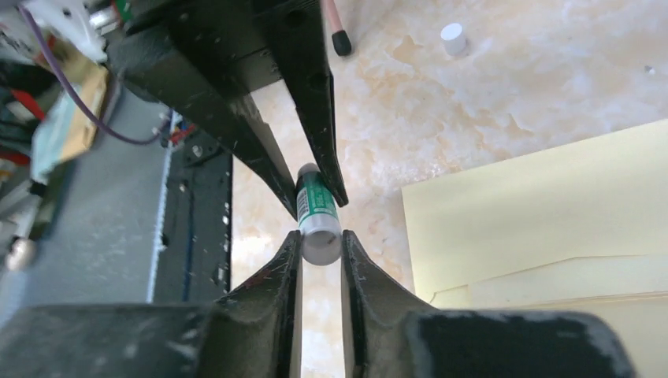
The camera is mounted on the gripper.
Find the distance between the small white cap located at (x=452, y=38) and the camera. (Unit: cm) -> 31.2 cm from the camera.
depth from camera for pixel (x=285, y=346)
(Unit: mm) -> Approximately 65 mm.
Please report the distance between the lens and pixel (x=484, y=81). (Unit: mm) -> Maybe 301 mm.
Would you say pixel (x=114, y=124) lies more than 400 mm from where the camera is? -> Yes
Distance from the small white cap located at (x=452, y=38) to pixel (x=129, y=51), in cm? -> About 28.8 cm apart.
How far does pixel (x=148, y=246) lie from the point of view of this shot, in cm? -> Estimated at 45.1 cm.
